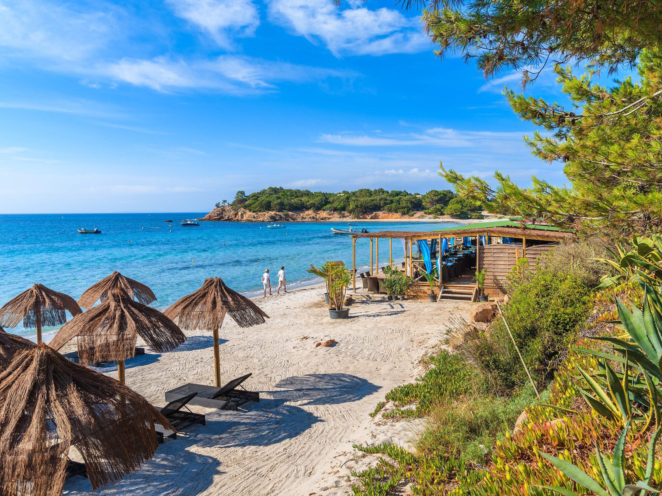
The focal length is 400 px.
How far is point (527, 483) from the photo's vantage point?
92.3 inches

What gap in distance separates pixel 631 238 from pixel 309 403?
5.82m

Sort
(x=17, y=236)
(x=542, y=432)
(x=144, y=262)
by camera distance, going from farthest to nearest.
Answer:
(x=17, y=236), (x=144, y=262), (x=542, y=432)

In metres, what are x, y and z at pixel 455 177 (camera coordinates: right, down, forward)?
(2.29, -1.30, 7.41)

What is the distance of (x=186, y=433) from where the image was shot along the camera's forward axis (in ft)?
21.0

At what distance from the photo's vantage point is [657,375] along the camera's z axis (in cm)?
276

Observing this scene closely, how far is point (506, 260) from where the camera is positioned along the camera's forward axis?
14659 mm

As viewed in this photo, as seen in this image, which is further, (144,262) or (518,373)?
(144,262)

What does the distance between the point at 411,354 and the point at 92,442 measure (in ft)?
22.7

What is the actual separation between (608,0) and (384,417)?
597 cm

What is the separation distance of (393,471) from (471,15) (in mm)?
5490

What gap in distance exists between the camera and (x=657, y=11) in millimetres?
4534

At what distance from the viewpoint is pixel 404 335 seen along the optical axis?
10867mm

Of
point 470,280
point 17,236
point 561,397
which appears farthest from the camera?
point 17,236

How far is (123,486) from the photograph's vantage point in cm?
512

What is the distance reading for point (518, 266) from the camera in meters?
12.0

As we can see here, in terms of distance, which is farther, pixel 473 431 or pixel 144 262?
pixel 144 262

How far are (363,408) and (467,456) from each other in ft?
10.2

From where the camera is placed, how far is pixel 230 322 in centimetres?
1426

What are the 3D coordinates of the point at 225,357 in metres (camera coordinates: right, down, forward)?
(-2.64, 2.75, 10.21)

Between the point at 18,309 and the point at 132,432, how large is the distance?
24.7 feet

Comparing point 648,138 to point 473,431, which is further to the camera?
point 648,138

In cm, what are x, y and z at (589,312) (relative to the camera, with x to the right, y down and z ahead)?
(373, 94, 576)
